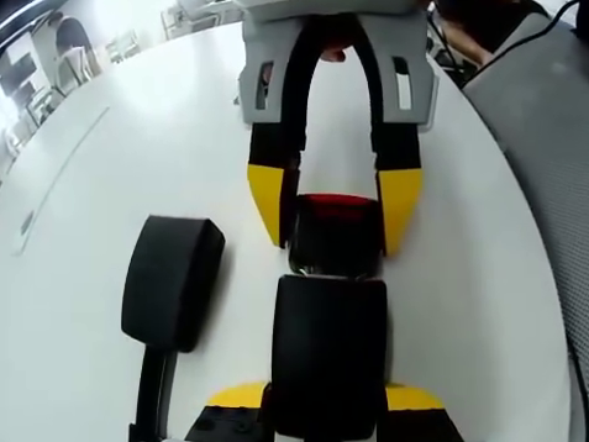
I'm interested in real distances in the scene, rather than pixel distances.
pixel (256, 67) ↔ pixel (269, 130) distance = 3.8 centimetres
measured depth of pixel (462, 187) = 17.7 centimetres
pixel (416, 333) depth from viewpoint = 12.2 centimetres
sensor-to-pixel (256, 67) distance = 12.4 centimetres
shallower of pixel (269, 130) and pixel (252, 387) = Pixel (252, 387)
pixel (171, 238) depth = 13.6 centimetres
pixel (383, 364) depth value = 9.0 centimetres
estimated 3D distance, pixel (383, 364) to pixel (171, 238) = 12.6 centimetres
